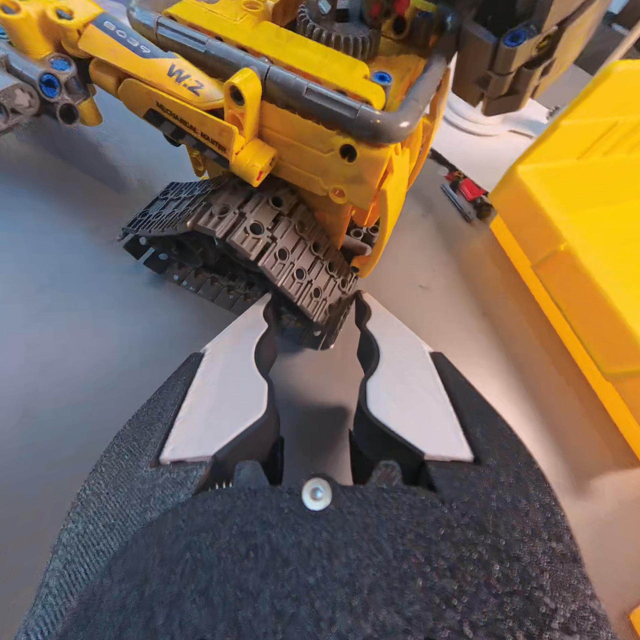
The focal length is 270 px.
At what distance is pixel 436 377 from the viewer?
83mm

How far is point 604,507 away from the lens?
0.489 feet

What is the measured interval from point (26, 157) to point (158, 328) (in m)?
0.173

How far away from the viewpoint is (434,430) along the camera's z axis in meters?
0.068

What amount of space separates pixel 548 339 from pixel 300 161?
0.663 feet

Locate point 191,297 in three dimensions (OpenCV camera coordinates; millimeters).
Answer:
(-80, -14, 168)

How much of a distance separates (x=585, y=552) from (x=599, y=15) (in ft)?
0.759

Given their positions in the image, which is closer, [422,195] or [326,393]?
[326,393]

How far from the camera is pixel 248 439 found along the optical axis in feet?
0.218

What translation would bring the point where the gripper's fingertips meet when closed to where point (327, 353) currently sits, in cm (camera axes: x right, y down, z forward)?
(0.5, 3.5, 1.2)

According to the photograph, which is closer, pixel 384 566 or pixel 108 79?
pixel 384 566

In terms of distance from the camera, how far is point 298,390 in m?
0.154

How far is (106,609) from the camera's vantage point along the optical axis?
39 mm

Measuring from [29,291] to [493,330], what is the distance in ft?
0.958

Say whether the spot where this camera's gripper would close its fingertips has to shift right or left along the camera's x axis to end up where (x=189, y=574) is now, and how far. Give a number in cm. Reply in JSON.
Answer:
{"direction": "left", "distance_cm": 2.0}

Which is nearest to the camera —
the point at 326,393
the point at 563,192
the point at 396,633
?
the point at 396,633

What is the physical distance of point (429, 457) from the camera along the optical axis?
62 mm

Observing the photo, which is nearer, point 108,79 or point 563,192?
point 108,79

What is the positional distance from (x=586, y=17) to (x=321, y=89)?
0.286 feet

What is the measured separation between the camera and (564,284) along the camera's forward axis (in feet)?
0.523

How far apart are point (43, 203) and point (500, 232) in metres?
0.331

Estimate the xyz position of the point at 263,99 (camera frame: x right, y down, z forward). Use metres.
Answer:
(-0.018, -0.070, 0.085)

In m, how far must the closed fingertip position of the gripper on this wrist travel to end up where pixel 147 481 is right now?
0.113

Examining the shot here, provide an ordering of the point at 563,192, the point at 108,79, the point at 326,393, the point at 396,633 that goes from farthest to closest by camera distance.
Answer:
the point at 563,192 > the point at 326,393 > the point at 108,79 > the point at 396,633

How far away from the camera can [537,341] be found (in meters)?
0.186

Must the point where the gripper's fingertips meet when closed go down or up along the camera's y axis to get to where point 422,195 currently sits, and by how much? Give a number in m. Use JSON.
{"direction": "up", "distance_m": 0.091}

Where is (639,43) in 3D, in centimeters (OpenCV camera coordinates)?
(136.0, -117.8, 114.4)
